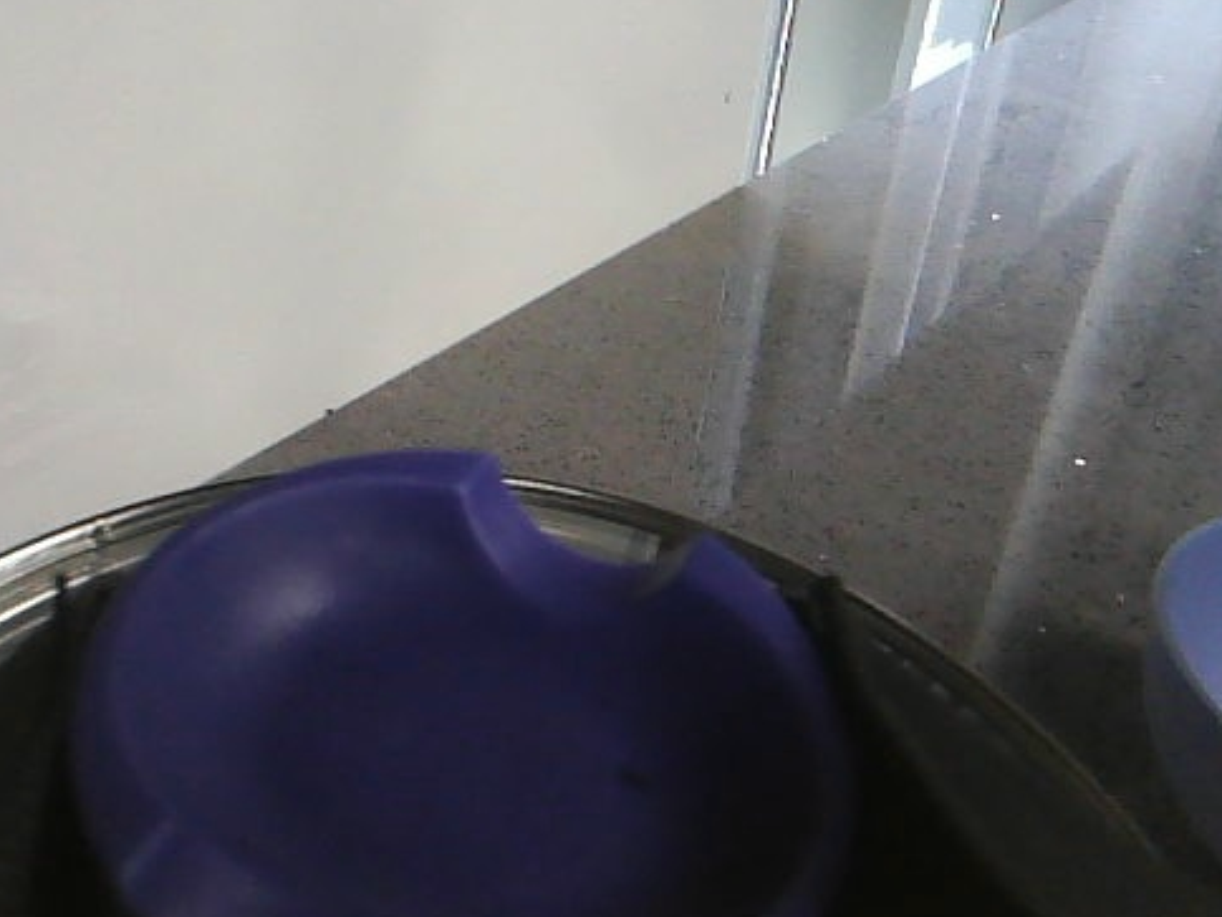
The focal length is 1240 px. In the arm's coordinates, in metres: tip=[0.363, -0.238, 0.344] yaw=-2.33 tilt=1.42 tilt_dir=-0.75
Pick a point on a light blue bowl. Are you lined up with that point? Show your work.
Light blue bowl: at (1192, 594)
Where the gripper would land if lowered vertically: (456, 672)
Offset right in the image ≈ 0.217 m
Offset up in the image ≈ 0.197 m
Image right, in the arm's axes = (cos(yaw), sin(yaw)) = (cos(-2.33), sin(-2.33)) = (-0.688, -0.725)
Image up, in the arm's axes = (-sin(yaw), cos(yaw)) = (0.725, -0.688)
Move = offset right * image right + offset up * image up = 0.217 * (-0.688, -0.725) + 0.197 * (0.725, -0.688) = (-0.006, -0.293) m
New position = tip + move = (0.363, -0.238) + (-0.006, -0.293) = (0.357, -0.531) m
Distance to move = sqrt((-0.006)^2 + (-0.293)^2) = 0.293 m
Lined up (within 0.02 m)? 0.293 >= 0.02, so no
